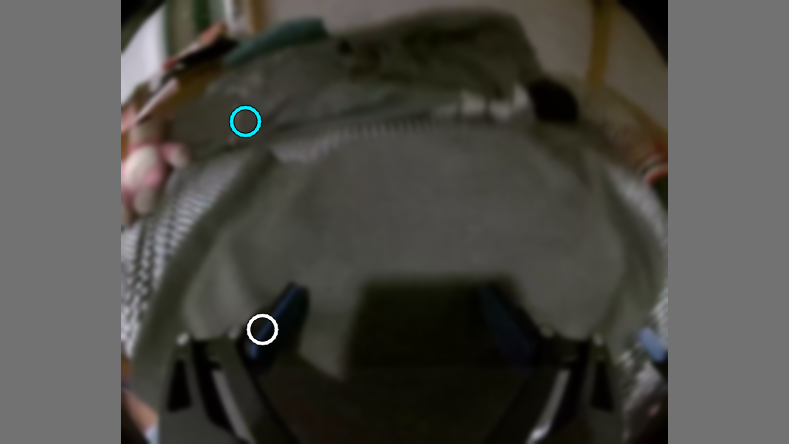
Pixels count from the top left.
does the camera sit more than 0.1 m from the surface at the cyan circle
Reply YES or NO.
YES.
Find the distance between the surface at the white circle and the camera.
0.066 m.
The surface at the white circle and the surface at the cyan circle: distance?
0.442 m.
